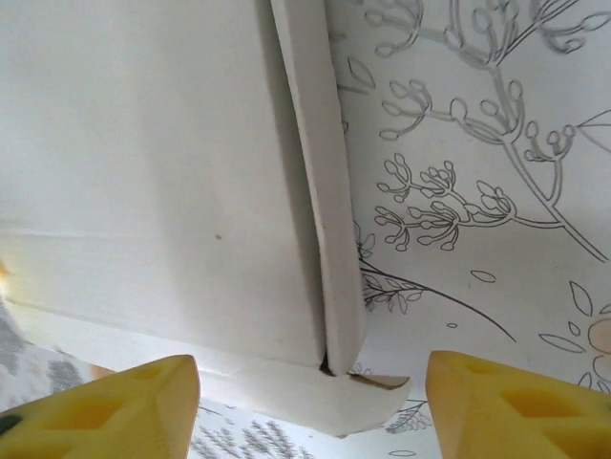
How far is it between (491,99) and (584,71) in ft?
0.065

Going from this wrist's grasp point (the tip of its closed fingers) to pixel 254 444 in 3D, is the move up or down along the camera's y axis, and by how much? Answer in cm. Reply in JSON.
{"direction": "down", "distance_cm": 7.0}

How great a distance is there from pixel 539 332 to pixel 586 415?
0.049m

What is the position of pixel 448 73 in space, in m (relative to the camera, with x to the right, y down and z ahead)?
(0.037, -0.041, 0.098)

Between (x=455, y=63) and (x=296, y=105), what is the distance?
45 millimetres

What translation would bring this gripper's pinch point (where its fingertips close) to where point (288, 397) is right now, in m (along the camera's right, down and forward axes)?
(-0.007, 0.017, 0.024)

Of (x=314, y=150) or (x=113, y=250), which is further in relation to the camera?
(x=113, y=250)

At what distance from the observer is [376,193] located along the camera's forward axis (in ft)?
0.383

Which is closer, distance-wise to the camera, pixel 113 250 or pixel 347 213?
pixel 347 213

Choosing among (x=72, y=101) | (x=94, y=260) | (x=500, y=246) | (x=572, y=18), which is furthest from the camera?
(x=94, y=260)

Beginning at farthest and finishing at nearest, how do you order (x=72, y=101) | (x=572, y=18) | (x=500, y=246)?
(x=72, y=101)
(x=500, y=246)
(x=572, y=18)

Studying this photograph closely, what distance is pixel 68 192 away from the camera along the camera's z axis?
0.474 ft

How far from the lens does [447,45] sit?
9.6cm

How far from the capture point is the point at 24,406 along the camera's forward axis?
0.068 meters

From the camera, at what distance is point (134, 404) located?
0.068 meters

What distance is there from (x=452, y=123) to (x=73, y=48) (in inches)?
4.67

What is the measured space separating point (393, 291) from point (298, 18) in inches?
3.33

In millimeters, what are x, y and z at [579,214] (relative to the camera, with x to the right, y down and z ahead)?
(69, -4, 94)

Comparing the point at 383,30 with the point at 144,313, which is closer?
the point at 383,30

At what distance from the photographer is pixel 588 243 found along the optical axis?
0.094m

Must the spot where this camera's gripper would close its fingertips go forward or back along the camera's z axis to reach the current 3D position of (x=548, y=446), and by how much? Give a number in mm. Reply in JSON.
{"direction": "back", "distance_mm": 39}

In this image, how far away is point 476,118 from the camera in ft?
0.321

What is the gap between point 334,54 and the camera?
110 millimetres

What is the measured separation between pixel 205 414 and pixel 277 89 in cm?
17.5

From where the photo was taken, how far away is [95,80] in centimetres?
11.6

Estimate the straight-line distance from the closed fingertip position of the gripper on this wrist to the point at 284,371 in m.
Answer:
0.023

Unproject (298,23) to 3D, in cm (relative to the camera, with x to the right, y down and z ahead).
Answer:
(-0.2, -4.7, 8.5)
